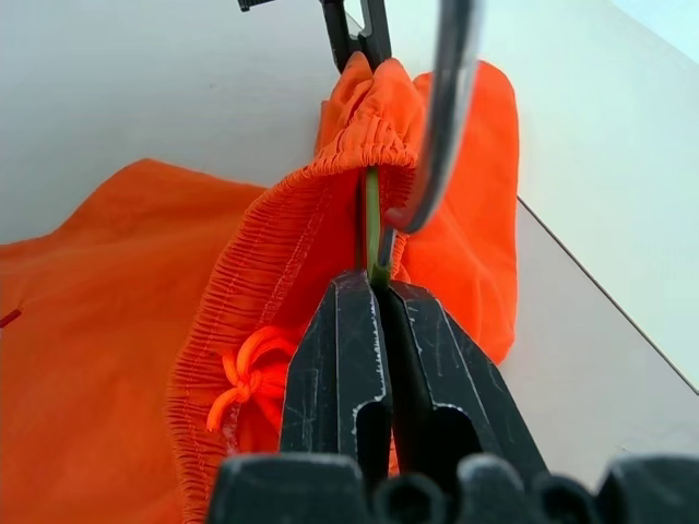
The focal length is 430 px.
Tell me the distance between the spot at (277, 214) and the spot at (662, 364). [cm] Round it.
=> 22 centimetres
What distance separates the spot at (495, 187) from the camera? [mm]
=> 247 millimetres
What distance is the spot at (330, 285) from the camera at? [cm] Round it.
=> 8 centimetres
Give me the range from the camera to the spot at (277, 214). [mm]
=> 113 millimetres
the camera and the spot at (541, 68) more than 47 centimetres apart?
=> No
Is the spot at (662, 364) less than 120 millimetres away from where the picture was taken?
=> No
